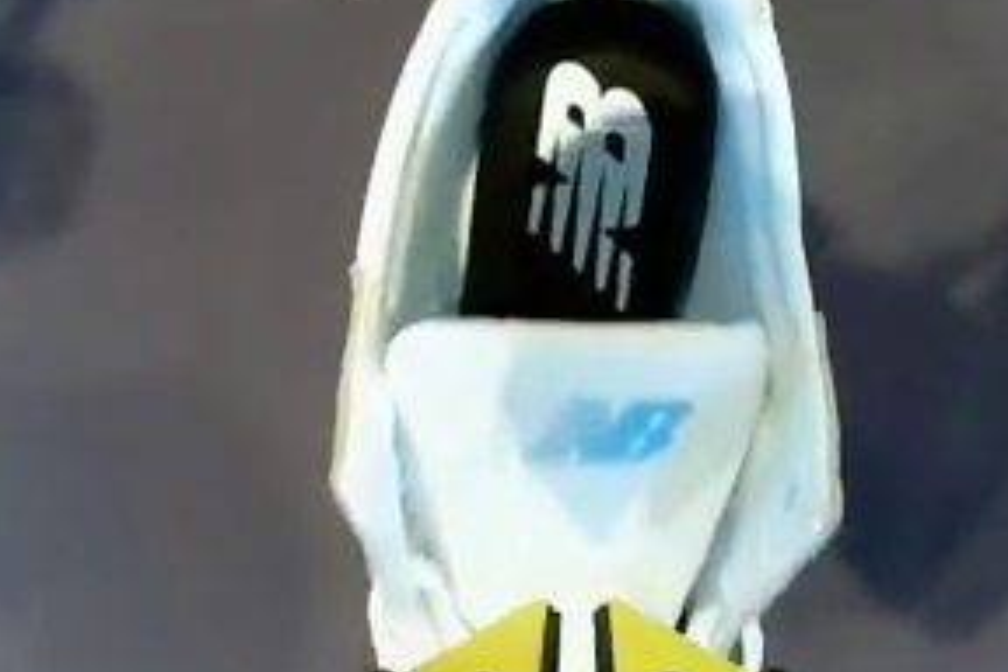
> In a camera coordinate system whose z axis points into the scene, would the tongue sit at a higher z than the black insole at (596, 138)?
No
> If a depth image from this camera shows near things brighter, would the black insole appear darker than the tongue?
Yes
